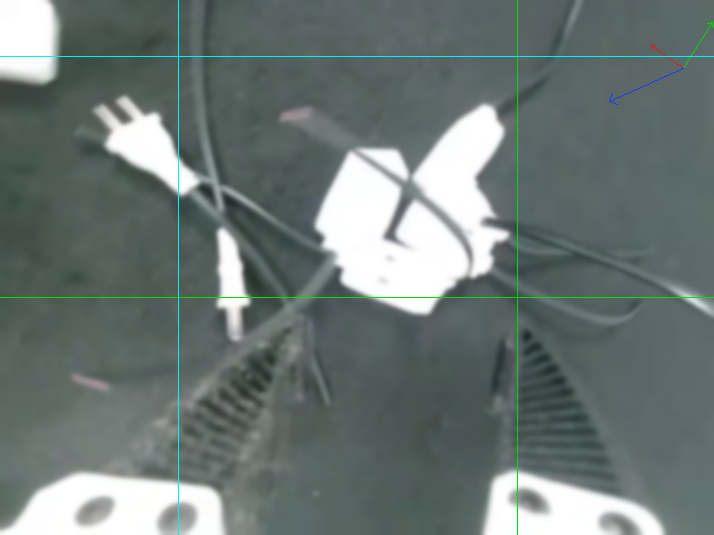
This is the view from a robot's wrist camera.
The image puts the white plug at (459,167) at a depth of 10.4 inches.
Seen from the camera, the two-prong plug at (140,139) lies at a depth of 9.3 inches.
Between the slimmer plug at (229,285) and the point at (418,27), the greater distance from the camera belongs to the point at (418,27).
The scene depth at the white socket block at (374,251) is 10.2 inches.
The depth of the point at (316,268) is 10.5 inches.
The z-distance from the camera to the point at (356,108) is 10.8 inches.
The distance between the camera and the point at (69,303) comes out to 9.2 inches.
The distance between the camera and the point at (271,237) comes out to 10.2 inches.
